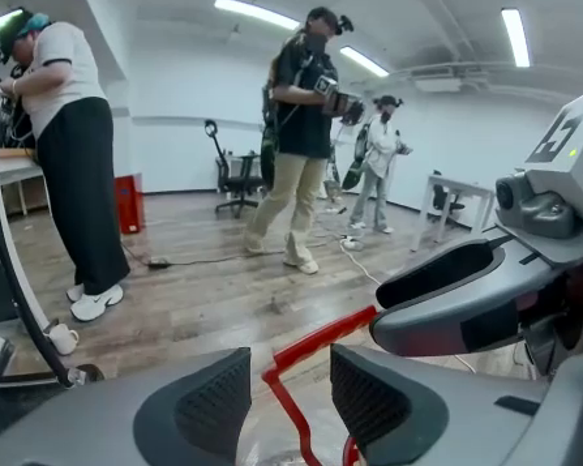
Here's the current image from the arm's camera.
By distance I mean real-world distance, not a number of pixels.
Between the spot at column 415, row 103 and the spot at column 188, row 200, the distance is 5.31 m.
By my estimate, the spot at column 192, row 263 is 1.19 m from the camera.
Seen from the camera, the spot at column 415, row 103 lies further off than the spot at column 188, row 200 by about 0.76 m.
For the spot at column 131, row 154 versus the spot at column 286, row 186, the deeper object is the spot at column 131, row 154.
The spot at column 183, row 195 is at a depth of 3.57 m.
